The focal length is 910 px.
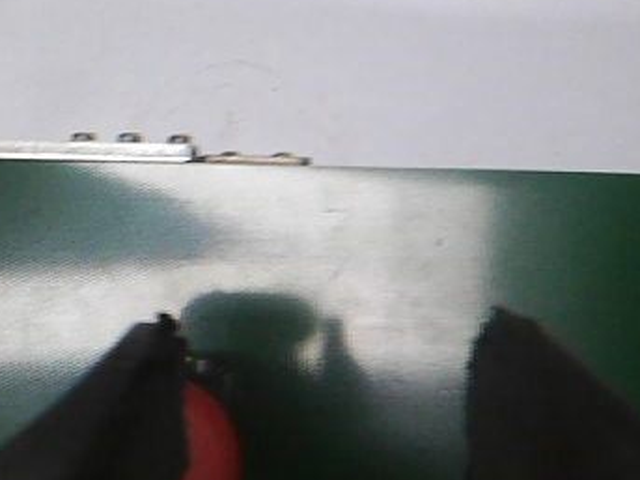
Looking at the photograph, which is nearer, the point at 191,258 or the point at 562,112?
the point at 191,258

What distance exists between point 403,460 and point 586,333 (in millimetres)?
63

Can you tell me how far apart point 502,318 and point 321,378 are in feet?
0.460

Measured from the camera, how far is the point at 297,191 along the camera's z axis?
0.264m

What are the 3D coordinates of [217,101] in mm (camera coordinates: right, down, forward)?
(-38, -51, 334)

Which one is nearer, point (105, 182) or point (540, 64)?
point (105, 182)

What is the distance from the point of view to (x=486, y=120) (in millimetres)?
338

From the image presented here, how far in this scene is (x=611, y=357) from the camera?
0.867 ft

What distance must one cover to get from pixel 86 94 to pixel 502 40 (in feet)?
0.512

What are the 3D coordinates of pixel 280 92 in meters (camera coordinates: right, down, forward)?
(-0.015, -0.055, 0.335)

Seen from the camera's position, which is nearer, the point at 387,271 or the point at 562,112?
the point at 387,271

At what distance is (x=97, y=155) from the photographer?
0.853 ft

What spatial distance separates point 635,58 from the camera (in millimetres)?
343

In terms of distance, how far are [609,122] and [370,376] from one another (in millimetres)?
148

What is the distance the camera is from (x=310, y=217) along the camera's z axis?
0.264 m

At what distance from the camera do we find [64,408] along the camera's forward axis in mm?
98

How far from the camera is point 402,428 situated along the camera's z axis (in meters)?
0.260

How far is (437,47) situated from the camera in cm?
34.0

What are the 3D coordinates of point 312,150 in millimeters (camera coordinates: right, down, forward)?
(-3, -33, 334)

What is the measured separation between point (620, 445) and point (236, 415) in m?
0.179

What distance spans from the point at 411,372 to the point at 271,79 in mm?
129
